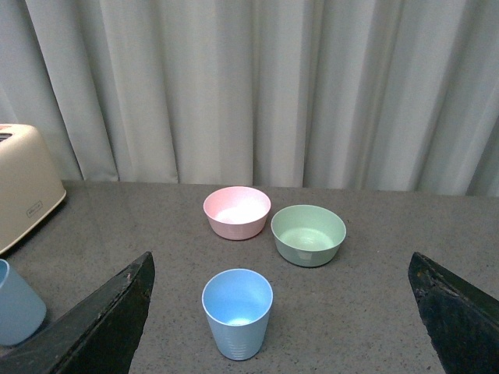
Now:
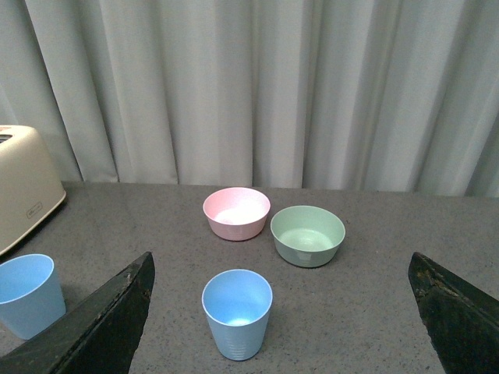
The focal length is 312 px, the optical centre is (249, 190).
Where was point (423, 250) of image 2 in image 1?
[424, 249]
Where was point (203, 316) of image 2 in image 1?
[204, 316]
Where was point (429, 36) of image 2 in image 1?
[430, 34]
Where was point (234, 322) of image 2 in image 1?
[234, 321]
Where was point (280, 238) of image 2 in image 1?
[280, 237]
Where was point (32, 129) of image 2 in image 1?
[32, 128]
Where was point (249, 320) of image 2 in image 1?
[249, 320]
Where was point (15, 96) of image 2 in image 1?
[15, 94]
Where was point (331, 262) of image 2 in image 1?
[332, 261]
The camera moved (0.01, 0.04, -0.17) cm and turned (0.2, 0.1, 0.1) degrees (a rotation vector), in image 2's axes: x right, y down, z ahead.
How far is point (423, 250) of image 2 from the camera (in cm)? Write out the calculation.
In image 1: (424, 249)
Lens distortion: small
With the camera's turn undone = (424, 249) rotated by (-0.2, -0.1, -0.1) degrees = (424, 250)
Parallax in x = 424 - 423 = 1 px, too small to triangulate
Estimated depth ~ 51.6 cm
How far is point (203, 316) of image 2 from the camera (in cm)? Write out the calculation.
In image 1: (204, 316)
Lens distortion: small
With the camera's turn undone = (204, 316) rotated by (-0.2, -0.1, -0.1) degrees = (204, 317)
Parallax in x = 204 - 203 = 1 px, too small to triangulate
Estimated depth ~ 40.5 cm
